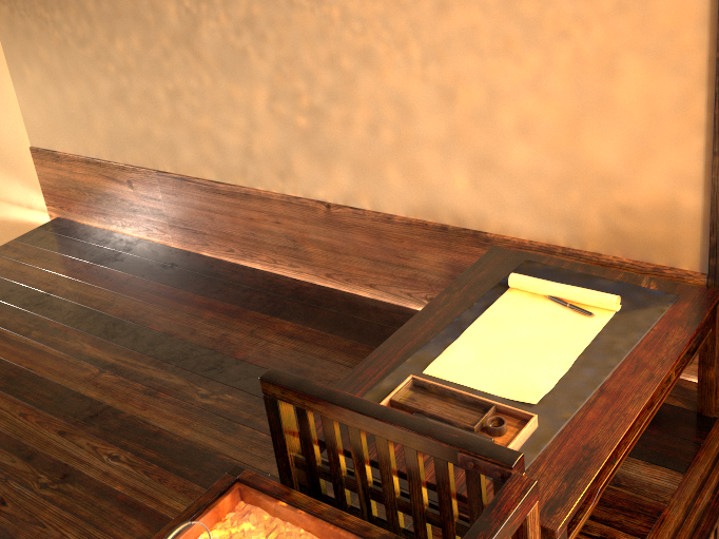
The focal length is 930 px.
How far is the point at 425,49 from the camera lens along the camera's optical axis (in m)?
2.51

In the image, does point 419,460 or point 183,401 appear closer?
point 419,460

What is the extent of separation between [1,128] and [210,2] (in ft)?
5.42

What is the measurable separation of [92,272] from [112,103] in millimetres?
636

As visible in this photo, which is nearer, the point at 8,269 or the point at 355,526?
the point at 355,526

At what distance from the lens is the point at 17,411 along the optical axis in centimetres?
272

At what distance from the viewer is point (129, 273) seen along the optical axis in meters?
3.43

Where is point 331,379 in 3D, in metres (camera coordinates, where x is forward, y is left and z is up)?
(2.68, 0.08, -0.31)

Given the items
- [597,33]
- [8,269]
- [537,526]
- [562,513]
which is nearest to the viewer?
[537,526]

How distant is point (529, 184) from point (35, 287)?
1.91 metres

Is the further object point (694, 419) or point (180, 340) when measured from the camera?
point (180, 340)

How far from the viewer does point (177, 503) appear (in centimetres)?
229

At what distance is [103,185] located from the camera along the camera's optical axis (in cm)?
369

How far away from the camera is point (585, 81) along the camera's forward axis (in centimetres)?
228

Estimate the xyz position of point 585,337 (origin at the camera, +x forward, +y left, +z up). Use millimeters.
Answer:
(2102, -500, -148)

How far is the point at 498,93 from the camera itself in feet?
8.00

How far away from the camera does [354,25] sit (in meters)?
2.61

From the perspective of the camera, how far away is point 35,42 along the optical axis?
11.7ft

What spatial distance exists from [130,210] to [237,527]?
2086 millimetres

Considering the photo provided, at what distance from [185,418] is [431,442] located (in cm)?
116

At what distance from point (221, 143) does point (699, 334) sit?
169 centimetres

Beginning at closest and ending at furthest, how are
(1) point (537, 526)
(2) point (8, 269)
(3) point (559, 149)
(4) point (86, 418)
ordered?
(1) point (537, 526) < (3) point (559, 149) < (4) point (86, 418) < (2) point (8, 269)

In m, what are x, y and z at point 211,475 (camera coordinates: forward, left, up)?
(2.37, 0.37, -0.52)
